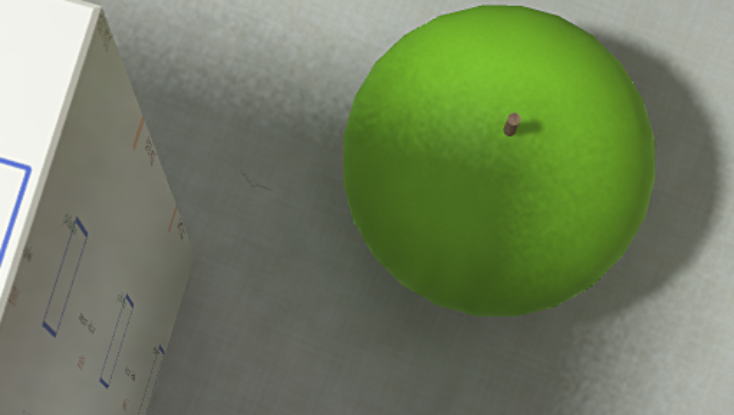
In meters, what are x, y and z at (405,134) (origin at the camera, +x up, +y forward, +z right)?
(0.015, 0.432, 0.008)

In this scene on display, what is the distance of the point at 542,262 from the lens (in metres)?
0.433

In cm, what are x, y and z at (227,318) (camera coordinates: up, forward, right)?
(-2.4, 48.0, -3.1)

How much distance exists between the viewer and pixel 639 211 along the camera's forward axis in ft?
1.456

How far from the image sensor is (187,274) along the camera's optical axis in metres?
0.477

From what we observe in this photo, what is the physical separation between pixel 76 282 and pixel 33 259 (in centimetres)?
4.2

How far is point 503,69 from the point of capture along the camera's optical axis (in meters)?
0.431

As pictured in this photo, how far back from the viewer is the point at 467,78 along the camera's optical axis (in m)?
0.431

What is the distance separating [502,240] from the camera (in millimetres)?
429

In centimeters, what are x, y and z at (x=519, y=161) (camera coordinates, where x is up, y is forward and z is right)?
(0.9, 42.6, 3.0)

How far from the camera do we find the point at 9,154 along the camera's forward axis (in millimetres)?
275

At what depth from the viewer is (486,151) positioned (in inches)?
16.79

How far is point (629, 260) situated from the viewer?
1.588 ft
